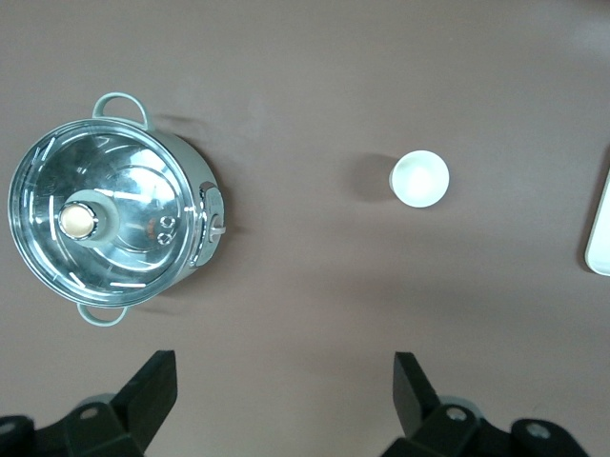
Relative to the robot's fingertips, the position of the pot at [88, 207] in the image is higher.
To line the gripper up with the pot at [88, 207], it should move 23.9 cm left and 6.9 cm up.
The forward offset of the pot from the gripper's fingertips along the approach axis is 25.8 cm.
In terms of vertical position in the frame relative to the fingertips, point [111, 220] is further up.
